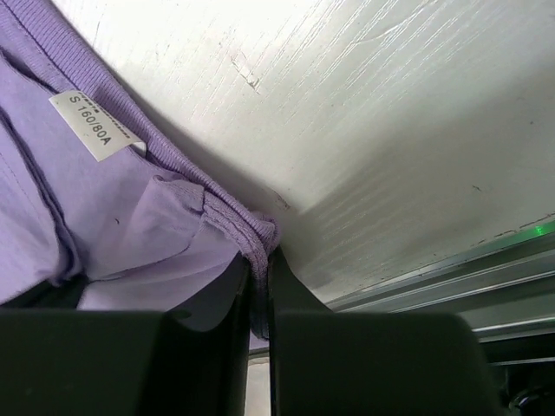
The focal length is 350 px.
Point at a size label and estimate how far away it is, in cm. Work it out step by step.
Position in the image: (96, 126)
Edge pixels: (54, 96), (119, 150)
Span in pixels = sqrt((119 - 54)^2 + (150 - 96)^2) = 85 px
True span ≈ 2.6 cm
Distance from the camera = focal length * true span / span in pixels = 350 * 2.6 / 85 = 10.7 cm
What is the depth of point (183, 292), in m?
0.170
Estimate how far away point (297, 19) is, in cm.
8.5
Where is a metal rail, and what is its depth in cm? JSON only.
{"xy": [451, 281], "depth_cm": 13.3}
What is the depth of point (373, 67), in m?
0.088
